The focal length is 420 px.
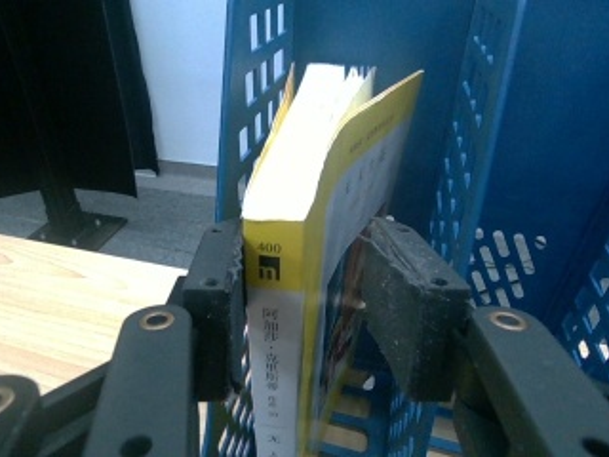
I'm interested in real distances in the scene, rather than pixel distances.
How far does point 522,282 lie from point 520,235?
35mm

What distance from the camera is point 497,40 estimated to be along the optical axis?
0.13m

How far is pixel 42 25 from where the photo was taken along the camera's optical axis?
3.751 feet

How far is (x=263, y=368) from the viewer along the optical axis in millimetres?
102

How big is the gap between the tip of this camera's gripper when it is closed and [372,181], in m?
0.09

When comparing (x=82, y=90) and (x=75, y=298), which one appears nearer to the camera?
(x=75, y=298)

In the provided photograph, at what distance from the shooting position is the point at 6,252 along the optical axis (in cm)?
43.1

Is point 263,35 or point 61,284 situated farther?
point 61,284

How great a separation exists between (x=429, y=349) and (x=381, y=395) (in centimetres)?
24.8

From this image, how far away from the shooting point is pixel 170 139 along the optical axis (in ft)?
6.08

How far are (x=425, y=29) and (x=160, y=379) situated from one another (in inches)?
7.67

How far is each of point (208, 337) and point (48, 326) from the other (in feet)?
1.16

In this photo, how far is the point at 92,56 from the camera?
1.18 m

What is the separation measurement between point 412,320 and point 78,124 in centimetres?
148.2

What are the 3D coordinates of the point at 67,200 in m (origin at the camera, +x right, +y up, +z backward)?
(-0.857, 0.100, -1.428)

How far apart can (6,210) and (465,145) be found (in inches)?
77.28

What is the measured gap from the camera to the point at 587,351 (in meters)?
0.22

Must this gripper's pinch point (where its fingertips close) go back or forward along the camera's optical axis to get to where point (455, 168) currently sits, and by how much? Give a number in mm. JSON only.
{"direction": "forward", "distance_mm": 64}

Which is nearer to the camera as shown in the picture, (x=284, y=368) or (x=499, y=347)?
(x=499, y=347)

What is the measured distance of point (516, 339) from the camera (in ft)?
0.22

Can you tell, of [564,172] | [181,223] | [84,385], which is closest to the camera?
[84,385]

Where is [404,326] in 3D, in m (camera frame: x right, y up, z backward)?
(0.019, -0.019, -0.081)

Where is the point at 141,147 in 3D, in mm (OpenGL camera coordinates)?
(-737, 366, -1817)

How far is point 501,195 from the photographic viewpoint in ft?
0.76

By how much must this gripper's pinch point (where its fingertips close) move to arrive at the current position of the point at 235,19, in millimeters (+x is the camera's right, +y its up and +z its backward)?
(-22, 73, -18)

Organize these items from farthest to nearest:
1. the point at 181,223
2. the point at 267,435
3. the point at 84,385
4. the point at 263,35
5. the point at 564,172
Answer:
the point at 181,223, the point at 564,172, the point at 263,35, the point at 267,435, the point at 84,385

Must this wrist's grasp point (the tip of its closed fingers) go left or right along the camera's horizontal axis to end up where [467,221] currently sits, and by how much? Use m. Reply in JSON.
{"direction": "right", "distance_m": 0.050}
